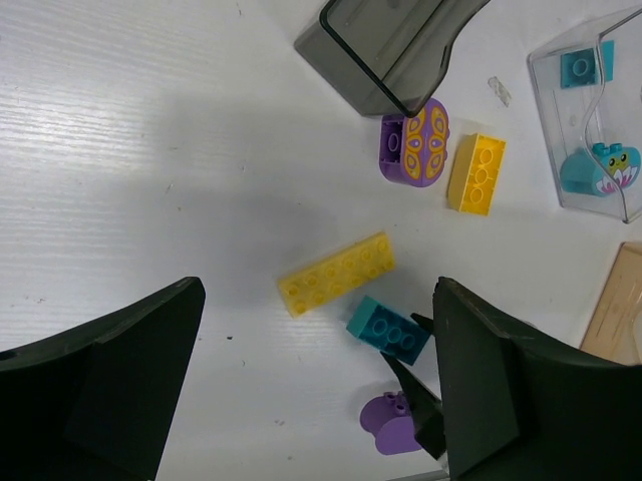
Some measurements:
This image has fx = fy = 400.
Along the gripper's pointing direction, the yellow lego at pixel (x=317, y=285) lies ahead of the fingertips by 85 millimeters.
